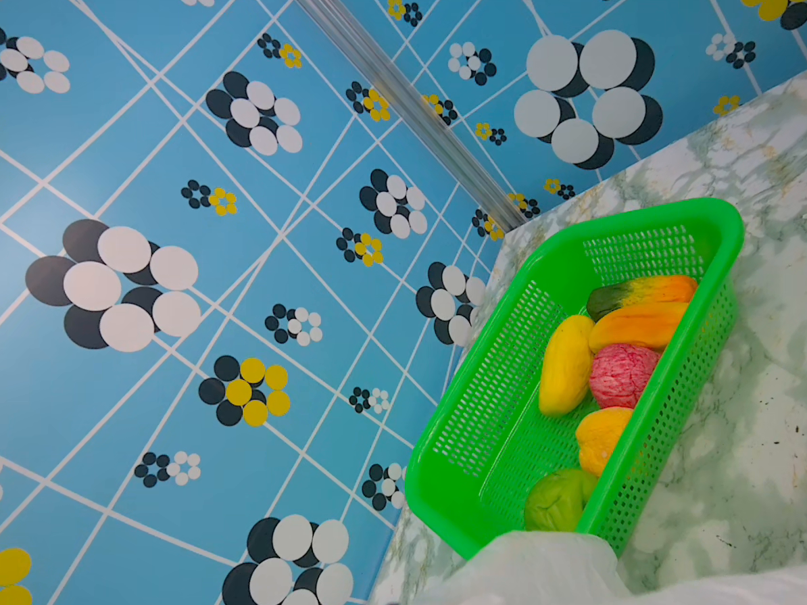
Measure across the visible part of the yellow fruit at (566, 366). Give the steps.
Real size ≈ 10.9 cm
Edge pixels: (560, 415), (574, 316)
Size in pixels = √((574 - 560)² + (415 - 316)²) = 100 px
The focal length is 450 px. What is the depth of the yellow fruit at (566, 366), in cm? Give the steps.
Depth = focal length · real size / size in pixels = 450 · 10.9 / 100 = 49.0 cm
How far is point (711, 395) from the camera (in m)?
0.410
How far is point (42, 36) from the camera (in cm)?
53.5
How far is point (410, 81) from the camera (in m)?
0.808
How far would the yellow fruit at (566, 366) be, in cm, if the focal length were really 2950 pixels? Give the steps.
Depth = focal length · real size / size in pixels = 2950 · 10.9 / 100 = 321.6 cm
